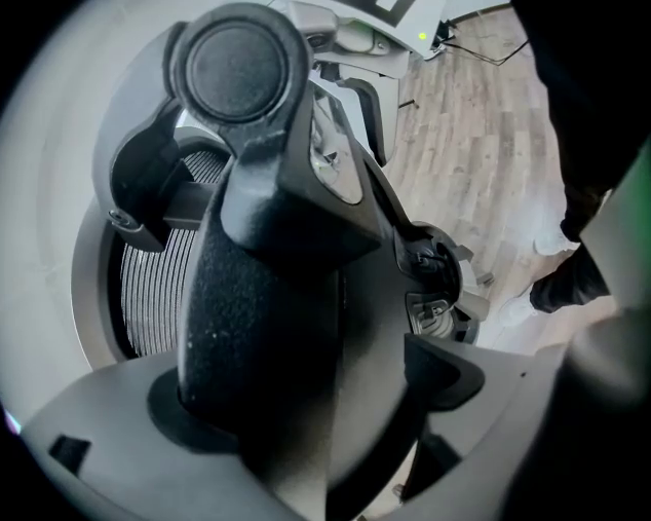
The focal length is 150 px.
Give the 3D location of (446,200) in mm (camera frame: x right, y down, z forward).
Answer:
(744, -369, 781)

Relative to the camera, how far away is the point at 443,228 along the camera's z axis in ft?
2.588

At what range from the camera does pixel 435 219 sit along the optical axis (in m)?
0.837

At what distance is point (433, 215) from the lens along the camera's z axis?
848 mm

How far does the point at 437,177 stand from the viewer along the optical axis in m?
0.830

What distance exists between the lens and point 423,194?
922 millimetres

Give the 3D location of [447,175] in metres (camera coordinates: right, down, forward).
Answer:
(0.783, -0.551, 0.772)

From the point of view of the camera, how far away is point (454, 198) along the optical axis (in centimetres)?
73.4

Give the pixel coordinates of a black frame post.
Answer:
(264, 305)

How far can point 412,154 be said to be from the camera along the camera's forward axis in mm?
1015

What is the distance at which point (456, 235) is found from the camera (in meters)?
0.715
